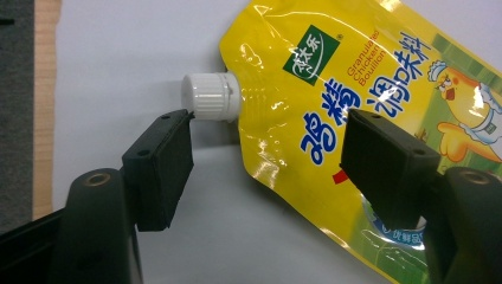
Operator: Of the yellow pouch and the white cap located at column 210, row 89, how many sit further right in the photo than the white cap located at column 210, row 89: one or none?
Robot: one
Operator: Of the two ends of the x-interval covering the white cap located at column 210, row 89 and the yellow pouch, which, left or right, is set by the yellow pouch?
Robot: right
